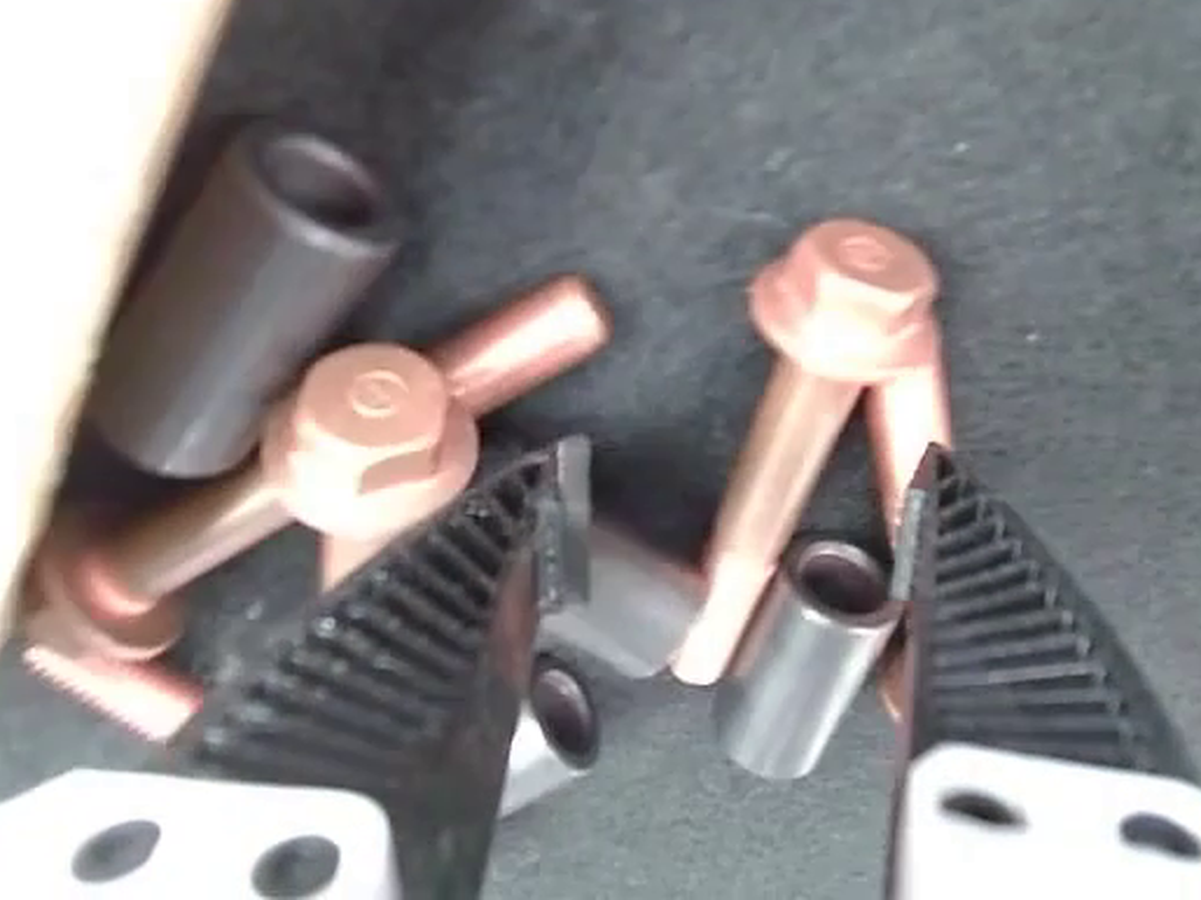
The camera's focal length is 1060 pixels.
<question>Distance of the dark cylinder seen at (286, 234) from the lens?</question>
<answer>3.9 inches</answer>
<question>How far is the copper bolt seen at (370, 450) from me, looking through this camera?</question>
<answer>4.3 inches</answer>
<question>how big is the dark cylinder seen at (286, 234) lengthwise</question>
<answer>1.5 inches</answer>
